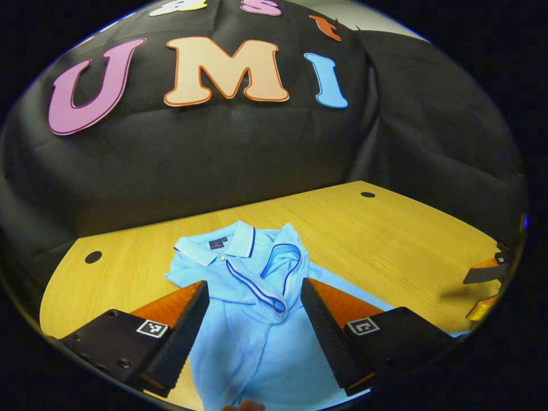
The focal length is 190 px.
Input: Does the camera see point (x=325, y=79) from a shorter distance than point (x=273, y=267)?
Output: no
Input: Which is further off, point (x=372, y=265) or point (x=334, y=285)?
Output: point (x=372, y=265)
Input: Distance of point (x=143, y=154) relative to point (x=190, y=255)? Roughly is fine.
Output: 28 cm
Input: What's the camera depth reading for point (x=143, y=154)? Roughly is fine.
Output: 32 cm
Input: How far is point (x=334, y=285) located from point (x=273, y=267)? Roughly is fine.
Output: 9 cm
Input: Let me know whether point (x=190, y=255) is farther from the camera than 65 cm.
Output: no
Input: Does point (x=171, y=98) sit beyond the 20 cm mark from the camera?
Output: yes
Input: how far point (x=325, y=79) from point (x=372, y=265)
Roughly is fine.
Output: 63 cm
